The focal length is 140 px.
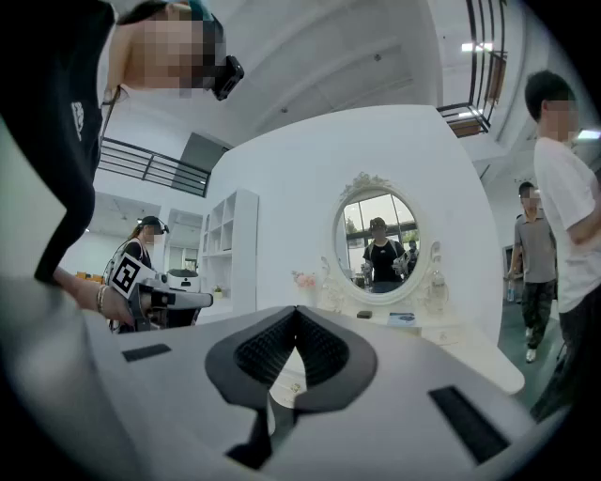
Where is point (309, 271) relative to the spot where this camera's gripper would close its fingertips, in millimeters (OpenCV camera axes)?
(66, 175, 837)

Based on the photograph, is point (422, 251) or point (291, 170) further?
point (291, 170)

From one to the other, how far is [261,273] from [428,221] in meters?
1.299

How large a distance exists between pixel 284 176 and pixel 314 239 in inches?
31.83

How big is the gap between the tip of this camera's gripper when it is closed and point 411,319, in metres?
0.714

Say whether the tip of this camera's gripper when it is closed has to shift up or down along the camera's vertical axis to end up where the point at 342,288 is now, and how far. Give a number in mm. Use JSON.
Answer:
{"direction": "down", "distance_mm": 228}

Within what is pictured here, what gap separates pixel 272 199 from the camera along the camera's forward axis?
4.651 ft

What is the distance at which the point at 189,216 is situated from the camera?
2964 millimetres

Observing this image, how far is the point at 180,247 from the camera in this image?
271.9 centimetres

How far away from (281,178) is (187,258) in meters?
3.019

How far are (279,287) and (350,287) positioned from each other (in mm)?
595

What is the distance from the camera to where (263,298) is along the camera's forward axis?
3.957ft

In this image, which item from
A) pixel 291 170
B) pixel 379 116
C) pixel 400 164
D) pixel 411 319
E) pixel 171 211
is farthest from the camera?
pixel 171 211

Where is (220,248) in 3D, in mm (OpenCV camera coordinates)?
(-939, 121, 1534)

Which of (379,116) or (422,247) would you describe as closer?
(422,247)

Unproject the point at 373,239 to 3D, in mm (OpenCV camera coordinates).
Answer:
(407, 5, 748)

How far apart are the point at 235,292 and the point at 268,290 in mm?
281

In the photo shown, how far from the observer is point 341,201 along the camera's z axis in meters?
0.889

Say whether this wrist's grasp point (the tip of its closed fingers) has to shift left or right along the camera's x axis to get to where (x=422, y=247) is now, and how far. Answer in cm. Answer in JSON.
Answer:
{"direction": "right", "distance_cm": 58.4}

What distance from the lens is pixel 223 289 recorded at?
1522 mm

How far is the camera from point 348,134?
38.30 inches

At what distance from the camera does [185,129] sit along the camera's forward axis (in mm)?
2982

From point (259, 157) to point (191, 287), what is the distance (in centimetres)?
239.0

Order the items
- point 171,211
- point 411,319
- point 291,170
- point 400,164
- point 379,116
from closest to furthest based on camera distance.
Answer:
point 411,319 → point 400,164 → point 379,116 → point 291,170 → point 171,211

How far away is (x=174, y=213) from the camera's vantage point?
8.778 ft

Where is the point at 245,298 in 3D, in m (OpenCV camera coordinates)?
(-0.482, 0.527, 1.149)
